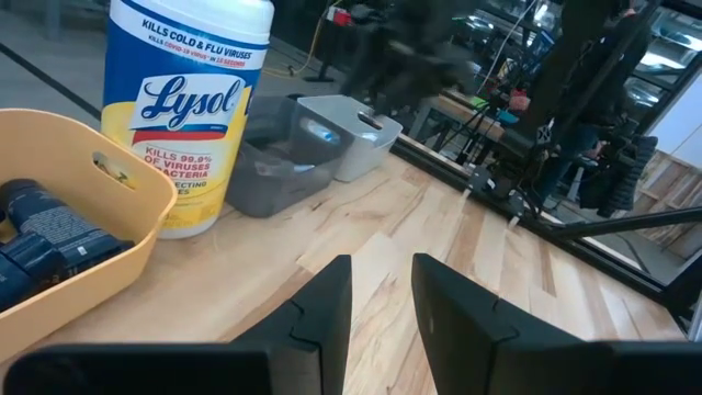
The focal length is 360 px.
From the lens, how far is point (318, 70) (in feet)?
16.428

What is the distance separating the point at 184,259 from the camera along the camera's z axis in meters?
0.305

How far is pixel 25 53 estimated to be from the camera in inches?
90.45

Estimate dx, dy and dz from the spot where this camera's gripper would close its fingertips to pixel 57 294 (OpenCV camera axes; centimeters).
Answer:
(-17.0, 3.2, 8.1)

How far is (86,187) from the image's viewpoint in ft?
0.925

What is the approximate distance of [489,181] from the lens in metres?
0.736

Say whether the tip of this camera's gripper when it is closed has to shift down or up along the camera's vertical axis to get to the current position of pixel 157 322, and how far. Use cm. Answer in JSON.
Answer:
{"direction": "down", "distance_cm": 6.6}

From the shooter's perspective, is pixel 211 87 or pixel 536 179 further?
pixel 536 179

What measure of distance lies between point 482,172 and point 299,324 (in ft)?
2.558

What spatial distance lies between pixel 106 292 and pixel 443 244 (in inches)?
16.18

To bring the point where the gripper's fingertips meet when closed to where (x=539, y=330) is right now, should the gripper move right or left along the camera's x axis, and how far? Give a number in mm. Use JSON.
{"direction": "right", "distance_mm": 22}

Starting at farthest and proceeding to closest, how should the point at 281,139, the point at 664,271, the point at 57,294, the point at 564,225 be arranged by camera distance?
the point at 664,271, the point at 564,225, the point at 281,139, the point at 57,294

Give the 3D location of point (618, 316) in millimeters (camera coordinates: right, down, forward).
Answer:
(407, 177, 540)

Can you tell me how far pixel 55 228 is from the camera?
0.781ft

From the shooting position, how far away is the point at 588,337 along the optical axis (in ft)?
1.496

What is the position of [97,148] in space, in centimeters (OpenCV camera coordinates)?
(-19.8, -4.0, 27.1)

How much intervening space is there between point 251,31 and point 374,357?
273 millimetres

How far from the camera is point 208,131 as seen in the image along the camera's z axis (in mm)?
273

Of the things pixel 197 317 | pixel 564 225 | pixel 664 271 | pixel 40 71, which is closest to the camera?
pixel 197 317

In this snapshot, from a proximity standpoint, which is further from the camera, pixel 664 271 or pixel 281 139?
pixel 664 271

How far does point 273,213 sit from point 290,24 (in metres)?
5.322

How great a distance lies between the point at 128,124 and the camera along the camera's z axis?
0.258 meters

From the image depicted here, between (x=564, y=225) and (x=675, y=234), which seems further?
(x=675, y=234)

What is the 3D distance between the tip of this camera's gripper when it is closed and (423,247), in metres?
0.391

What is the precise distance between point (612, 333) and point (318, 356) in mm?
593

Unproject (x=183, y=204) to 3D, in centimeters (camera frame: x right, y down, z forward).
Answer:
(-14.4, 0.3, 30.0)

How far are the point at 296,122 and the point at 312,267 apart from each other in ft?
0.880
